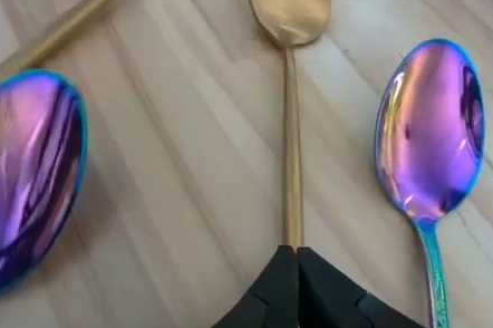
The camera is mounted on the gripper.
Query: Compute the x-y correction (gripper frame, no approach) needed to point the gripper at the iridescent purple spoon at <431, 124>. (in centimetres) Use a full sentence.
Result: Move the gripper 4.6 centimetres to the right and 3.6 centimetres up.
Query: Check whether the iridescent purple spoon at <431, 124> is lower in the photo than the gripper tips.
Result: No.
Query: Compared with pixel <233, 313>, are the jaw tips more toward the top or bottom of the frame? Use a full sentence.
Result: The jaw tips are nearer the top of the frame than pixel <233, 313>.
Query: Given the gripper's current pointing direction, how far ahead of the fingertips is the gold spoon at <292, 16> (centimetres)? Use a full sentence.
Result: The fingertips would draw level with the gold spoon at <292, 16> after a forward move of 7.9 centimetres.
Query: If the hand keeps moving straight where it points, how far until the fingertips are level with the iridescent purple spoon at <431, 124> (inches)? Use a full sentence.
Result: Counting only the direction the gripper points, the iridescent purple spoon at <431, 124> is ahead of the jaw tips by 1.2 inches.
